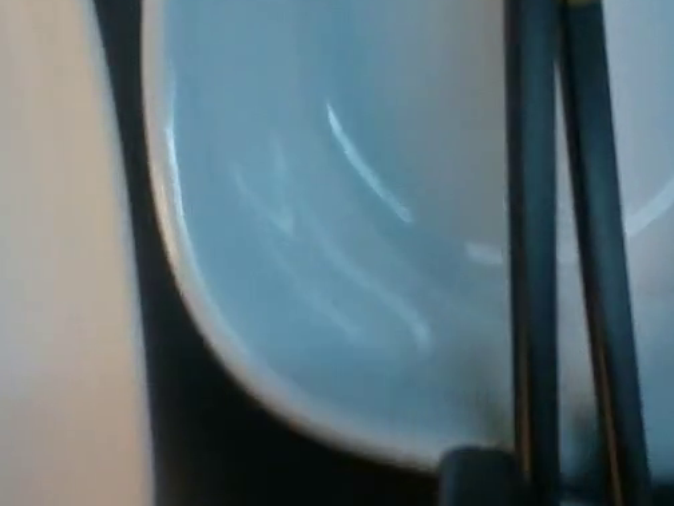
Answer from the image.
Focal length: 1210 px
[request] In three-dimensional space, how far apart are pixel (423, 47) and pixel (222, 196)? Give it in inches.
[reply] Approximately 1.8 inches
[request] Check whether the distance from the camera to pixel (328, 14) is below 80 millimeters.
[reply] No
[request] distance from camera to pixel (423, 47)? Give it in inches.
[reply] Approximately 8.1 inches
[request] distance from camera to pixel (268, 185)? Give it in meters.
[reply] Approximately 0.195 meters
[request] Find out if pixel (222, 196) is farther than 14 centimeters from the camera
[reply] Yes
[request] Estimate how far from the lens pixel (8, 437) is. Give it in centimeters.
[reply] Approximately 20.5 centimeters
